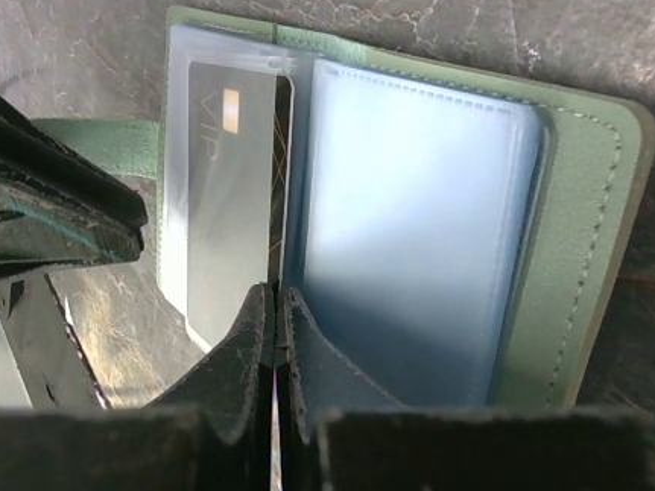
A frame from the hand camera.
**Question:** how far from the green cover at (601,146) are the gripper tips right now
Measure in cm.
**Answer:** 8.3 cm in a straight line.

